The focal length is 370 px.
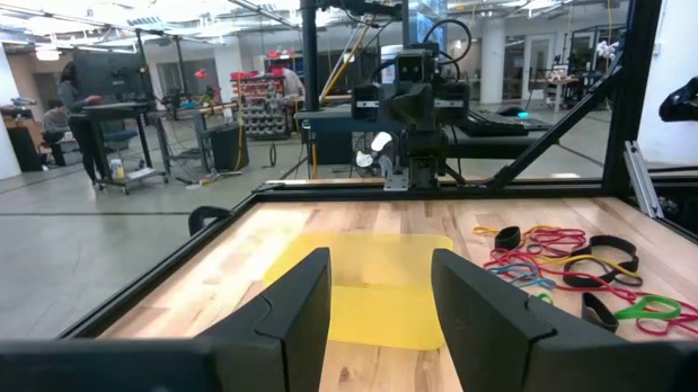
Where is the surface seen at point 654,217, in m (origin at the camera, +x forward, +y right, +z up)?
(0.543, 0.460, -0.033)

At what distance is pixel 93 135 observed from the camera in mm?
3276

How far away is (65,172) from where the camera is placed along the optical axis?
3.70m

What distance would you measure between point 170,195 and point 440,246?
9.564 ft

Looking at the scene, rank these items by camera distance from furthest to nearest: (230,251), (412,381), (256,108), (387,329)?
(256,108)
(230,251)
(387,329)
(412,381)

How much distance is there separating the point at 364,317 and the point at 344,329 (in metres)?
0.02

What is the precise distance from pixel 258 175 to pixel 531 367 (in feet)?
10.85

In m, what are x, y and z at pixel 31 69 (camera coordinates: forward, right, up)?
(3.831, -3.355, 1.339)

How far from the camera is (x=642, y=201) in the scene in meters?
0.58

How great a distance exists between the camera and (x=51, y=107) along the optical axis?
154.05 inches

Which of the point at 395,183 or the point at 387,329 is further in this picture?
the point at 395,183

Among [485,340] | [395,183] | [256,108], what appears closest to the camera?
[485,340]

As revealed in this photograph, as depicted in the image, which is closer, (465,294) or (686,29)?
(465,294)

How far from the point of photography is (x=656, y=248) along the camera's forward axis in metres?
0.46

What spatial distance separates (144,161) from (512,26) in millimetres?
3874

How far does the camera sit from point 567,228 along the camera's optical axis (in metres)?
0.52

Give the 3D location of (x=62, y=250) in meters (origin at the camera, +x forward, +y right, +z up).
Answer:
(2.175, -1.727, -0.329)

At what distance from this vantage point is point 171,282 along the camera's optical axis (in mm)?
466

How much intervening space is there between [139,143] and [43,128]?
3.209 ft

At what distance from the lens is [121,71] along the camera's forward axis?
3.62 meters

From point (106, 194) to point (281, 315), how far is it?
3.58m

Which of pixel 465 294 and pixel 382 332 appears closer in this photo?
pixel 465 294

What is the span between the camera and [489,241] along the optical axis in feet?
1.65
